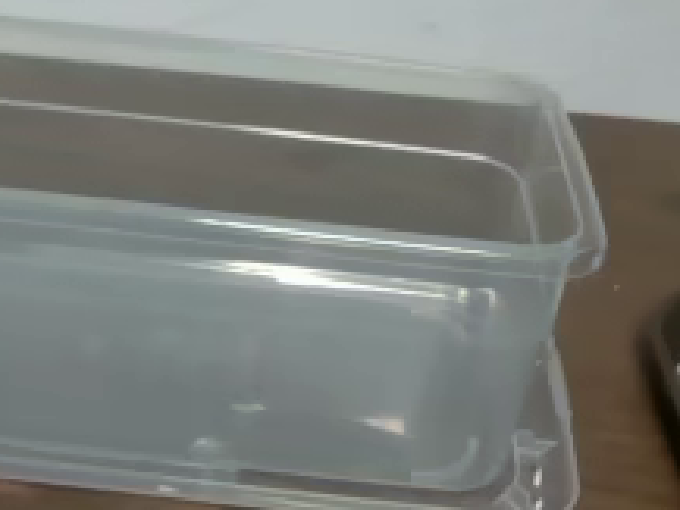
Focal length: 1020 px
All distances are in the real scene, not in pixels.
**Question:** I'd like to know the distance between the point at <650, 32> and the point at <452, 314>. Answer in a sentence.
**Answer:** The point at <650, 32> and the point at <452, 314> sit about 36.7 cm from each other.

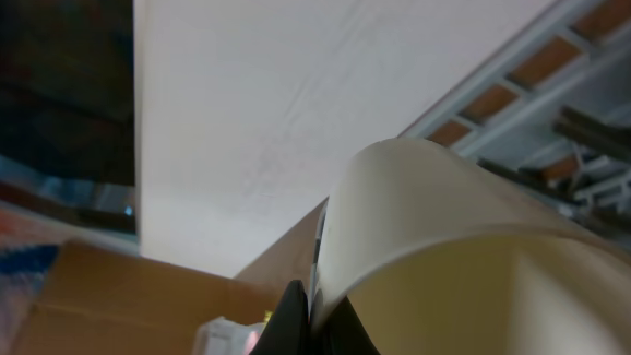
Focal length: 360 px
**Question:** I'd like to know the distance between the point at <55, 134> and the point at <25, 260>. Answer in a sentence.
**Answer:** The point at <55, 134> and the point at <25, 260> sit about 43.1 cm from each other.

